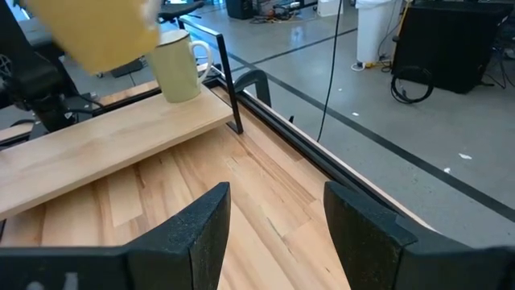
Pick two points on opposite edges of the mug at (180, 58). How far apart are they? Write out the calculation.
Real span ~ 12.4 cm
Opposite edges: (168, 32), (196, 94)
Apparent span = sqrt((196 - 168)**2 + (94 - 32)**2) = 68 px
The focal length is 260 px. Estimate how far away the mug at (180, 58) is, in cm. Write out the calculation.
Distance = focal length * real span / apparent span = 260 * 12.4 / 68 = 47.4 cm
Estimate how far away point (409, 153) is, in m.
1.523
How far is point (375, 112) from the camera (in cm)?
189.8
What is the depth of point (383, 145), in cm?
160.1
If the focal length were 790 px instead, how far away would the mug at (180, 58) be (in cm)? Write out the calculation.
Distance = focal length * real span / apparent span = 790 * 12.4 / 68 = 144.1 cm
